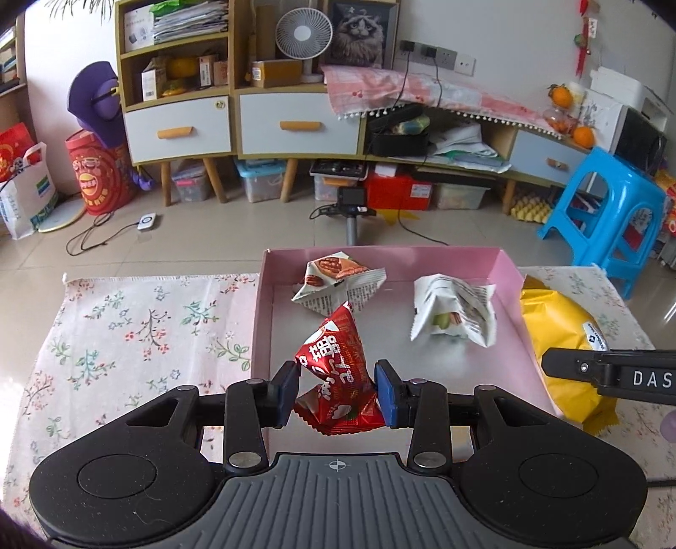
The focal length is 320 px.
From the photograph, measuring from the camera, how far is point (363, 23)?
2.615 ft

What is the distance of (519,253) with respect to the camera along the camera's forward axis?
978 mm

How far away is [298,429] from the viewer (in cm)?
21.0

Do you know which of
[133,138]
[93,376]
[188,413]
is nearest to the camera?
[188,413]

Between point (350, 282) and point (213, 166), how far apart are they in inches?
35.38

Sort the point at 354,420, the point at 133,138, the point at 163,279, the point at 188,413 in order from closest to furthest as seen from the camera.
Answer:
the point at 188,413 → the point at 354,420 → the point at 163,279 → the point at 133,138

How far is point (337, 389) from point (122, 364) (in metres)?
0.218

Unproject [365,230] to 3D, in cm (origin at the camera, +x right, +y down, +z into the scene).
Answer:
(8.1, -18.9, 96.8)

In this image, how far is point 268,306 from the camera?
0.267 meters

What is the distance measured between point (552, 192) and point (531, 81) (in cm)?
49.8

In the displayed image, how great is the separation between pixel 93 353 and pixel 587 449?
0.348 meters

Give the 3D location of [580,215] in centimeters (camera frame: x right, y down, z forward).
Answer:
(103.2, -32.8, 103.1)

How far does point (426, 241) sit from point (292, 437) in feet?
2.804

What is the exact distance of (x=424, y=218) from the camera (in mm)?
1051

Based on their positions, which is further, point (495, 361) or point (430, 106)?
point (430, 106)

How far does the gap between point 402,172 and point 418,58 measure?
1.536 feet

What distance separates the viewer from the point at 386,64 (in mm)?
918

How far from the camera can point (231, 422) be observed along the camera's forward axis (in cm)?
7.5

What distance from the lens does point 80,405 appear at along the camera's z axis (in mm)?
193

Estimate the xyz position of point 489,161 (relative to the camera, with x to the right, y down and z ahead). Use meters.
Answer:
(0.518, -0.449, 0.935)

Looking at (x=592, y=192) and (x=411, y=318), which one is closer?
(x=411, y=318)

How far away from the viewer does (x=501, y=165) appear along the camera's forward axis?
3.067ft

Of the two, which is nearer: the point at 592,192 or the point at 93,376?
the point at 93,376
